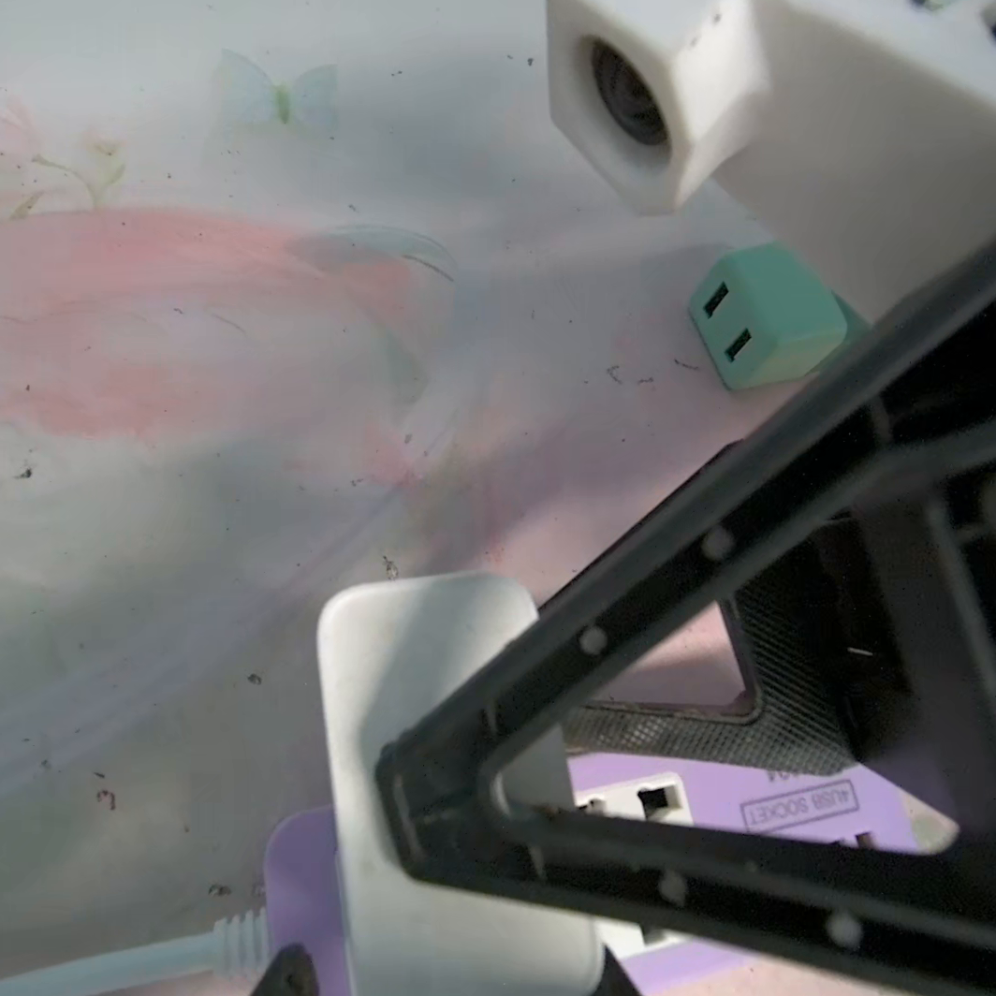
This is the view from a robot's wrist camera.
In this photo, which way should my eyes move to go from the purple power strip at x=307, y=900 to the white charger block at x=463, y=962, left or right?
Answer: right
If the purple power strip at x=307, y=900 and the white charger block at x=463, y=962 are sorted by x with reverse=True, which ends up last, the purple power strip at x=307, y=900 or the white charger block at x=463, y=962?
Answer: the purple power strip
